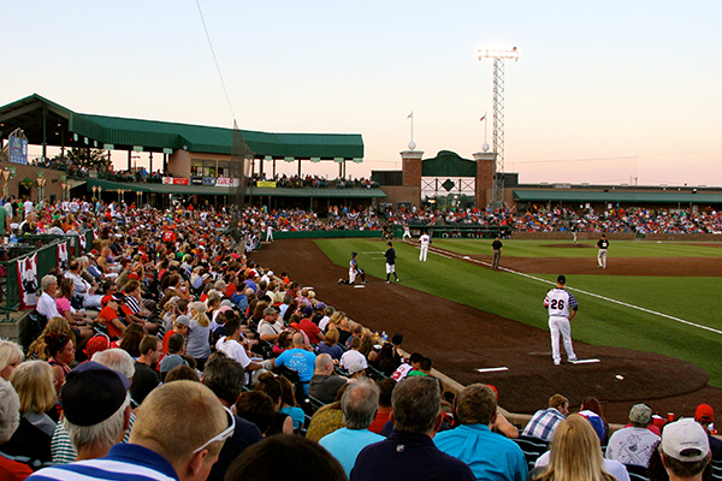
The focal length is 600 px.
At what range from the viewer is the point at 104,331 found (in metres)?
9.10

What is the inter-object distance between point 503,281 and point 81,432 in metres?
25.3

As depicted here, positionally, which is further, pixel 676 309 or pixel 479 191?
pixel 479 191

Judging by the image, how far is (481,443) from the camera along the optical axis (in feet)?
14.2

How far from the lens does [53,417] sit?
4.61 meters

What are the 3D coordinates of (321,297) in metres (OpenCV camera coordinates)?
(-1.50, 2.17, 22.65)

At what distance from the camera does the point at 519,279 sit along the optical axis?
27563mm

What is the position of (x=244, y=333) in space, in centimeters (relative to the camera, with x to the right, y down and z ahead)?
(-214, 172, 1089)

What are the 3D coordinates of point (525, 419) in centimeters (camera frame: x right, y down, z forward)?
(239, 261, 894)

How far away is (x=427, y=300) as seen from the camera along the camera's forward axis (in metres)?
22.0

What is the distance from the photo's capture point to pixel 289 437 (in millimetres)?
1623

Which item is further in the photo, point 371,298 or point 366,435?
point 371,298

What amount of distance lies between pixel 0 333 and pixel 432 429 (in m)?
8.30

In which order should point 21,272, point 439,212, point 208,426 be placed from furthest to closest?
point 439,212, point 21,272, point 208,426

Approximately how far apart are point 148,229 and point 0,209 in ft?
50.2

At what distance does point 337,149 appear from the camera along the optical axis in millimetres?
71155

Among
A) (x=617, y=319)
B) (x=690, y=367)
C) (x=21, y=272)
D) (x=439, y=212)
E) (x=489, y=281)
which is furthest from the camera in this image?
(x=439, y=212)

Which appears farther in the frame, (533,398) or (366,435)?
(533,398)

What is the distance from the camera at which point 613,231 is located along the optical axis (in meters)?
66.1

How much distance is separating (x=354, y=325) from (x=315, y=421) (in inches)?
308

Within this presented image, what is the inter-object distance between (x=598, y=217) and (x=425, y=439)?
78749mm

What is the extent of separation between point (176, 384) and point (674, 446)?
118 inches

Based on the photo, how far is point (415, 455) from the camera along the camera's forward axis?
3.30 metres
